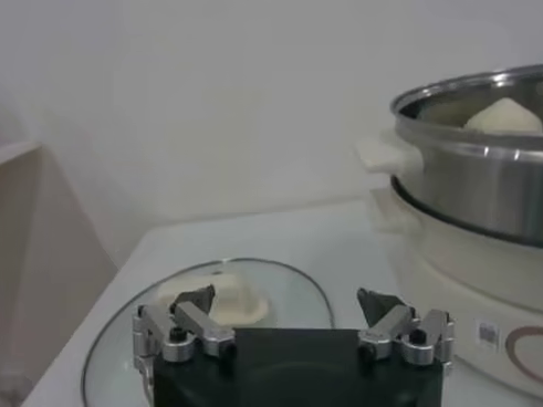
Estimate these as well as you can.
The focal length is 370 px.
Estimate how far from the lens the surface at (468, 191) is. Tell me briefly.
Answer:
0.252 meters.
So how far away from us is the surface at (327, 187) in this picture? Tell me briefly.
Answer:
Roughly 0.673 meters from the viewpoint.
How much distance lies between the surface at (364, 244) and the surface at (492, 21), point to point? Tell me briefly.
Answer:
Around 0.387 meters, point to point.
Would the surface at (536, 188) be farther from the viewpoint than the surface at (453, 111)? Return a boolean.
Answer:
false
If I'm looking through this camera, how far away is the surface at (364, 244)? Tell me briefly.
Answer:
Roughly 0.539 meters from the viewpoint.
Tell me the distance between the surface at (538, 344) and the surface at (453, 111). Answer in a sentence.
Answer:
That's roughly 0.252 meters.
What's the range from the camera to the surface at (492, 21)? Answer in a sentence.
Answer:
That's 0.541 meters.
